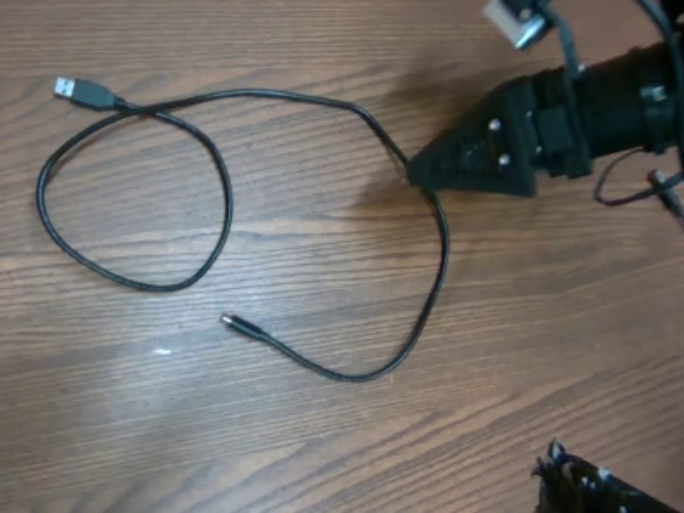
What's the camera's distance to point (348, 280)? In inches, please. Leave out the unit.
17.2
Give the 3D distance separating point (562, 480) and point (23, 30). In inches, please. Leave out the unit.
17.1
How much extra distance from the camera does point (114, 294) have compared with point (562, 480)? In inches, please. Leave out the unit.
10.9
is the camera less than 13 in away from point (534, 389)
Reply YES or NO.
NO
please estimate depth for point (444, 421)
In inches, please. Leave out the unit.
17.5
Please tell me the depth of point (23, 30) as seen from the camera. In inches, please. Leave out the unit.
15.0
